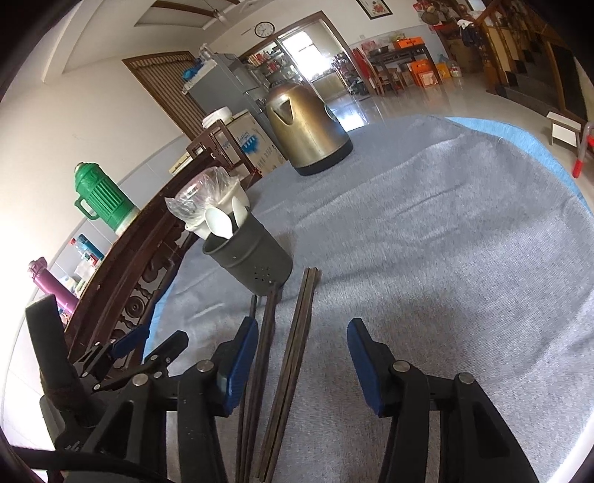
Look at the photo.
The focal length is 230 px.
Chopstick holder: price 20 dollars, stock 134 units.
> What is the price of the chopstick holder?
The chopstick holder's price is 20 dollars.
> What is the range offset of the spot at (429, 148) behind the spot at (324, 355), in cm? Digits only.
10.3
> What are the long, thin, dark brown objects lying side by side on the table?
They look like chopsticks.
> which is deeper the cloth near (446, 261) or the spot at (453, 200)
spot at (453, 200)
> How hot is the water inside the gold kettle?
The photo can't show the water's temperature, or whether there is any water in it.
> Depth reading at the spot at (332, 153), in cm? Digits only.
45.2
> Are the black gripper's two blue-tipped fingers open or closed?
Open
